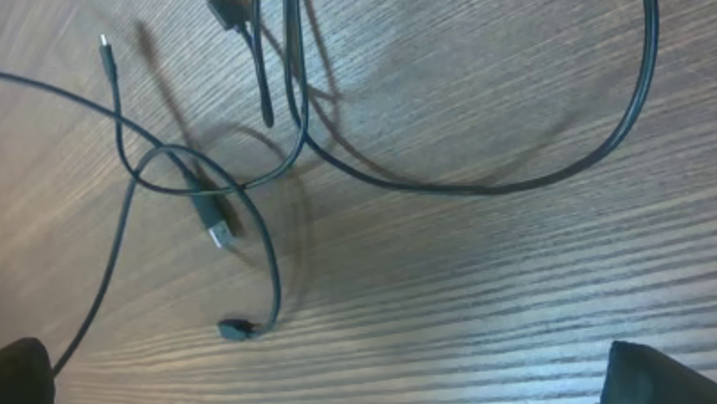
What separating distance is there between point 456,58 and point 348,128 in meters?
0.066

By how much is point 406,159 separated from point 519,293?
0.075 meters

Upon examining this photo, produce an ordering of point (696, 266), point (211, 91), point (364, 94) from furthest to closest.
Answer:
point (211, 91) → point (364, 94) → point (696, 266)

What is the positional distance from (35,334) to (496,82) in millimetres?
593

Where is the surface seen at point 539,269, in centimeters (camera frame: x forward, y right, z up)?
(24.7, 7.4, -2.7)

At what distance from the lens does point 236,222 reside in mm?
349

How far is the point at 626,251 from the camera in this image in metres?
0.223

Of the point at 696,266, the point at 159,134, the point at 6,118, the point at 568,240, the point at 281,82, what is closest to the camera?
the point at 696,266

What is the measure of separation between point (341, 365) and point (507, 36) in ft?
0.696

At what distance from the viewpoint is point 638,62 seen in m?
0.194

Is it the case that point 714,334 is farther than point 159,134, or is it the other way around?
point 159,134

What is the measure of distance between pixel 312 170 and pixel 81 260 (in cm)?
29.2

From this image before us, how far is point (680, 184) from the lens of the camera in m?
0.203

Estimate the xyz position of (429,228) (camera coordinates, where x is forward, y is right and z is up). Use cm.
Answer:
(27.0, 3.2, -1.1)

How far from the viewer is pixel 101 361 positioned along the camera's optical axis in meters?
0.543

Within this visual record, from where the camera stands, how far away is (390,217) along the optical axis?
0.921ft

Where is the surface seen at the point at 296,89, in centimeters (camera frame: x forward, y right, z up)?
(28.2, -3.0, 5.5)

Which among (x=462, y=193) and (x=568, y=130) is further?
(x=462, y=193)

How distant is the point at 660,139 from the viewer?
0.200 m

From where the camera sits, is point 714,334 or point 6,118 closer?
point 714,334

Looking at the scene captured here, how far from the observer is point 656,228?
21.3cm

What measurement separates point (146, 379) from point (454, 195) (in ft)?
1.199

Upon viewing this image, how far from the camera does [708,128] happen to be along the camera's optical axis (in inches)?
7.51
